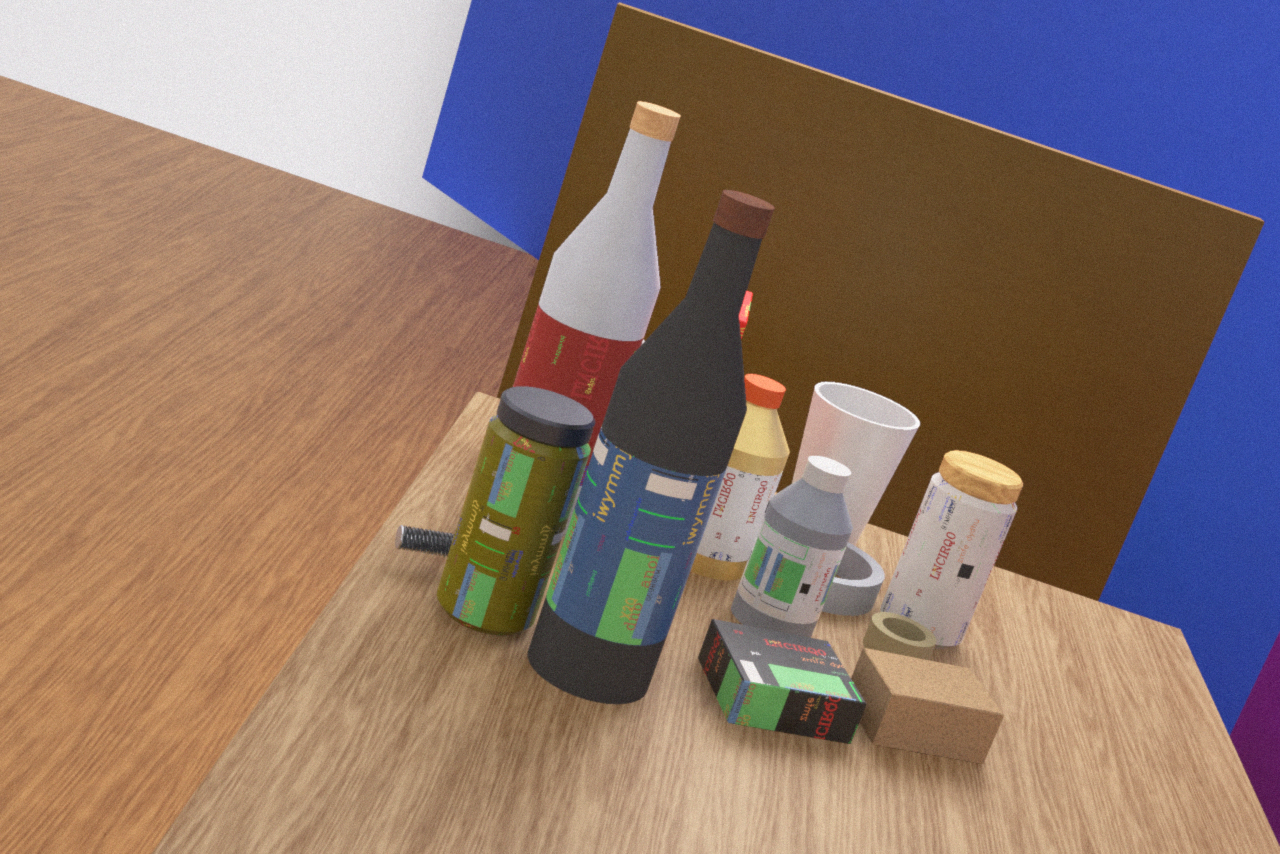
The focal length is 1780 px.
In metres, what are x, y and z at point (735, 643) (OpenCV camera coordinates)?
(0.059, 0.134, 1.101)

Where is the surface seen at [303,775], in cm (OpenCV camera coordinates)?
(-16.5, 17.1, 87.3)

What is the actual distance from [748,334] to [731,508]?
1.720ft

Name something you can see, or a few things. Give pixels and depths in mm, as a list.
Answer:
- cup (857, 443): 1350 mm

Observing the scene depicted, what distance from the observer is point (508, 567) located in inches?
41.52

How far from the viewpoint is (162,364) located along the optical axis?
3933 millimetres

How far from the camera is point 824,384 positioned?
140.1cm

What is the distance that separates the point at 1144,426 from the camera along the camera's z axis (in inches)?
68.25

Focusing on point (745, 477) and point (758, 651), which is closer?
point (758, 651)

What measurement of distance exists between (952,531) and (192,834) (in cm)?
61.6

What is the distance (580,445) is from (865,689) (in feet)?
0.812

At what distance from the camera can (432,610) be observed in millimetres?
1082

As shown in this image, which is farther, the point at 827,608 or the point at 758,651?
the point at 827,608

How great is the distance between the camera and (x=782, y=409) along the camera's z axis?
5.798ft

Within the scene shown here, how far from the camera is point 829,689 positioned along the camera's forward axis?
1.082 m

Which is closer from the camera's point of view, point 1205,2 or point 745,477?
point 745,477

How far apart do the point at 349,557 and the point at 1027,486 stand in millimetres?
1825

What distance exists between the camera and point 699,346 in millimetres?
982
